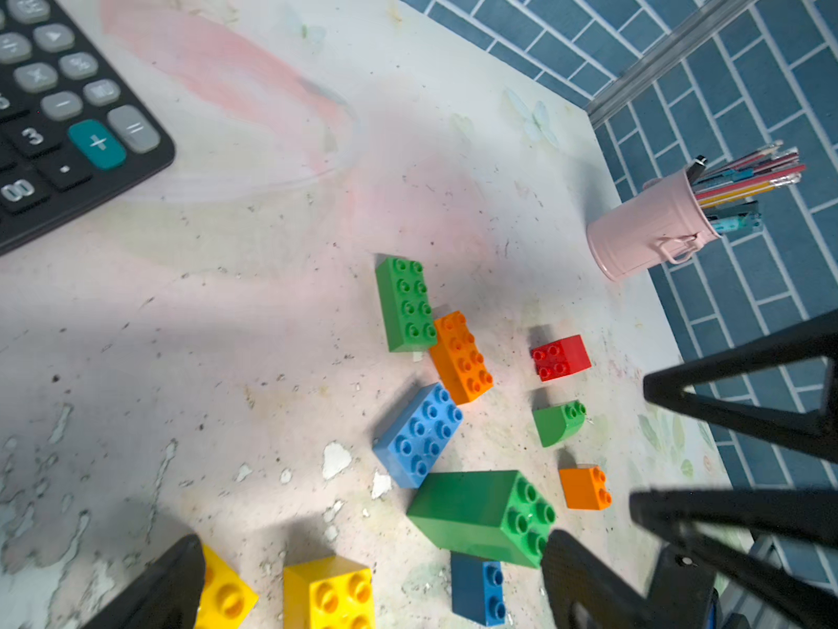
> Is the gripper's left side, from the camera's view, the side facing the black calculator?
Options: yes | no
yes
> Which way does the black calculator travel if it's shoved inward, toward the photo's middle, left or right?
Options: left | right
right
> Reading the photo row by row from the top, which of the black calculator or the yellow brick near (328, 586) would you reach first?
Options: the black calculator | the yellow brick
the black calculator
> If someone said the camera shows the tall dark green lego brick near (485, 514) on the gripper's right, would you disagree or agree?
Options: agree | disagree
agree
